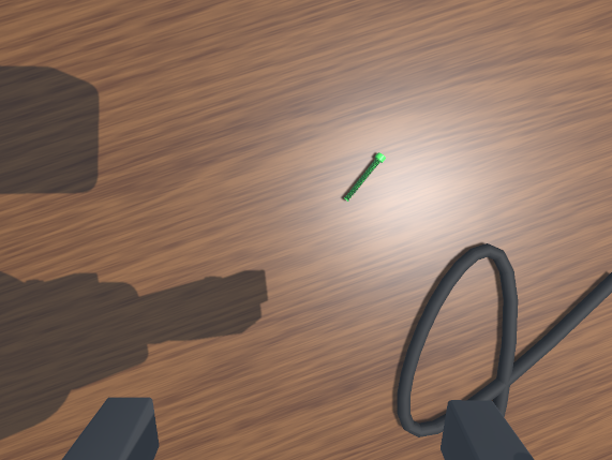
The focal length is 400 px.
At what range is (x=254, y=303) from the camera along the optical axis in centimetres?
19.5

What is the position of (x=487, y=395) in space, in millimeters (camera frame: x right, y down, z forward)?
(95, 87, 209)

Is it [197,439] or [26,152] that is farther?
[197,439]

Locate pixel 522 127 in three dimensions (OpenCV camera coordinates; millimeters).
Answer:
(107, -51, 197)

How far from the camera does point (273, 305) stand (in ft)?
0.642

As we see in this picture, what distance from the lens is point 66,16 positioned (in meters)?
0.168

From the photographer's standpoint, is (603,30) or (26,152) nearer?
(26,152)

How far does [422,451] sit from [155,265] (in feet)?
0.566

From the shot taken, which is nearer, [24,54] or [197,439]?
[24,54]

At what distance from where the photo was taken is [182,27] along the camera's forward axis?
173mm

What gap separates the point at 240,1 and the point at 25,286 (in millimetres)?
161

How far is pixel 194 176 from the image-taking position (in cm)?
18.3

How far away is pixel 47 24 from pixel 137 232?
0.095 m

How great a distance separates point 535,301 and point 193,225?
0.181 m

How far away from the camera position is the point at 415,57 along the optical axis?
0.187 metres

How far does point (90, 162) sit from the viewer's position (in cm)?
17.7

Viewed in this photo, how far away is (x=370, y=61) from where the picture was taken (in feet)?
0.606

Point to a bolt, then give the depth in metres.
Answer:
(377,160), 0.188 metres
